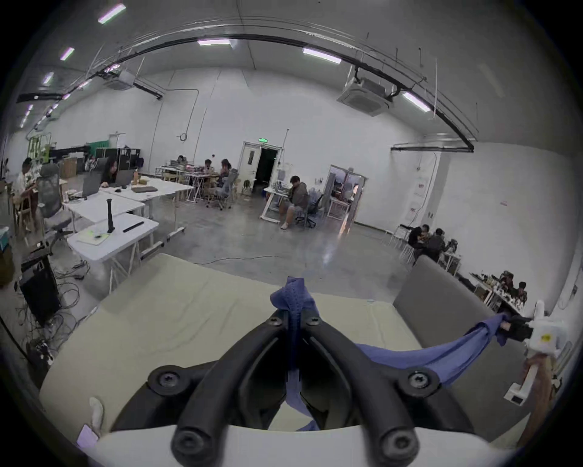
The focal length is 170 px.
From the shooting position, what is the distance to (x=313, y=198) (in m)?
4.90

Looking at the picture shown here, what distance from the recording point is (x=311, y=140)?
5936 millimetres

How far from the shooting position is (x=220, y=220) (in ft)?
11.20

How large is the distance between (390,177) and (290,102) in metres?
5.13

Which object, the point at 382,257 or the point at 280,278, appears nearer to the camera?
the point at 280,278

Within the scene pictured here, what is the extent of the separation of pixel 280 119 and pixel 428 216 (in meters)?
7.13

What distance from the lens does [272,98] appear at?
5229mm

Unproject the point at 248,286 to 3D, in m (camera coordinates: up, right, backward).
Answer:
(-0.344, -0.284, -1.089)

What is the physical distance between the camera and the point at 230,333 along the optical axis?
2.322 ft

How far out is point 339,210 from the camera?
283.47 inches

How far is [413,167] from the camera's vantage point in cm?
626.4

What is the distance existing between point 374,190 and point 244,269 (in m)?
6.59

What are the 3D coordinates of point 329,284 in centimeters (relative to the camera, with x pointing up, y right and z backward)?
(-69.1, 51.8, -229.6)

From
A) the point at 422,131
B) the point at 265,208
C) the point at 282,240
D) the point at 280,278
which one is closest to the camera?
the point at 280,278

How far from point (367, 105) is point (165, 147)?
7528mm

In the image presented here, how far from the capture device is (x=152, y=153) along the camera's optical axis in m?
5.43

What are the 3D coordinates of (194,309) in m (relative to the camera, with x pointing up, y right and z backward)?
(-0.398, -0.513, -0.761)

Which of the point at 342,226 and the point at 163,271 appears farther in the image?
the point at 342,226

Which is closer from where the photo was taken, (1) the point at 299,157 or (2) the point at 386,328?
(2) the point at 386,328

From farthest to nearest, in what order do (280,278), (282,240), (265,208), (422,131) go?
(422,131), (265,208), (282,240), (280,278)

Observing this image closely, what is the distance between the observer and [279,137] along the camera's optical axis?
5822 mm

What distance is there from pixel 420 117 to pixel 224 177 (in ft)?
24.29

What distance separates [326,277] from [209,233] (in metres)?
2.04
